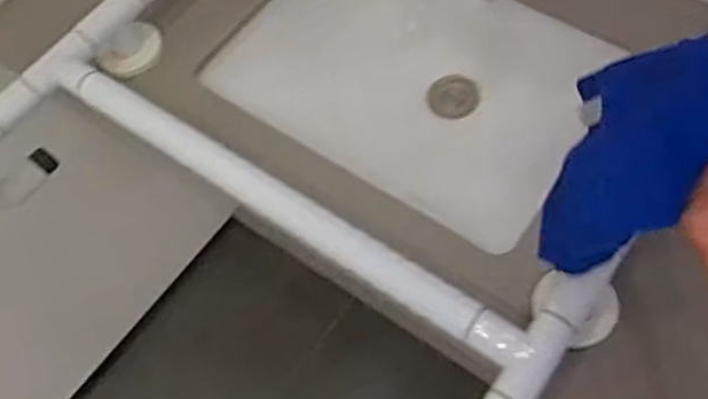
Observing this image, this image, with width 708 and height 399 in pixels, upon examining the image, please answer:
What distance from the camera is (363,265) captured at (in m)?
0.639

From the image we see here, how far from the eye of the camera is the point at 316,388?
5.145 ft

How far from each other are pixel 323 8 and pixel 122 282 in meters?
0.828

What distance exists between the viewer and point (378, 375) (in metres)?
1.557

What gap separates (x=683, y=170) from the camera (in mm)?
490

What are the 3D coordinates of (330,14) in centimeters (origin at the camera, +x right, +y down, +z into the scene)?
(-2.6, -24.6, 95.2)

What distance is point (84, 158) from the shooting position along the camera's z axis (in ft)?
4.633

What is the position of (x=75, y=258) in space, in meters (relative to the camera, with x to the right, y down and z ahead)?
(-0.526, 0.112, 1.444)

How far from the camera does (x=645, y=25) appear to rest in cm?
82.9

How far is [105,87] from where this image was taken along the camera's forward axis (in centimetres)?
76.8

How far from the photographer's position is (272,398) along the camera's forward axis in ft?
5.128

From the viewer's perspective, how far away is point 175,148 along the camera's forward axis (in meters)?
0.723

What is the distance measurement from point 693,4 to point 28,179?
0.796m

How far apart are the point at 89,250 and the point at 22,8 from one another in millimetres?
550

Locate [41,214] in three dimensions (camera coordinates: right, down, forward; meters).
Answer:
(-0.560, 0.027, 1.375)

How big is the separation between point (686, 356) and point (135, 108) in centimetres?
63.7
